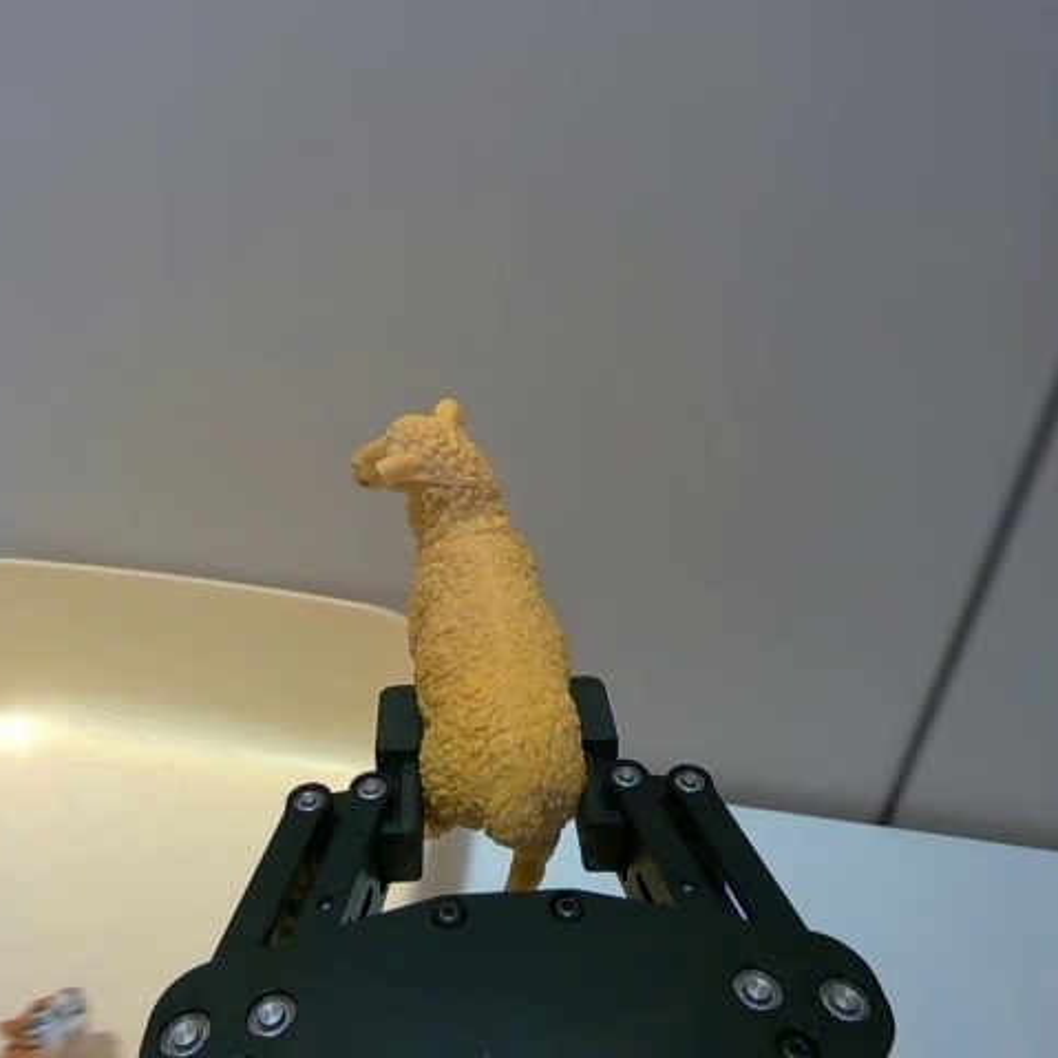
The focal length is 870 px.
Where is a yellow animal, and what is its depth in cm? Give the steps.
Position in the image: (502, 747)
Edge pixels: (414, 659), (559, 630)
Size in pixels = √((559 - 414)² + (659 - 630)²) = 148 px
Actual size ≈ 2.8 cm
Depth = focal length × actual size / size in pixels = 870 × 2.8 / 148 = 16.5 cm
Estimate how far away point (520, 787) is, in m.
0.150
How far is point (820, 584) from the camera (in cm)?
33.1
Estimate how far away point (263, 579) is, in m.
0.370
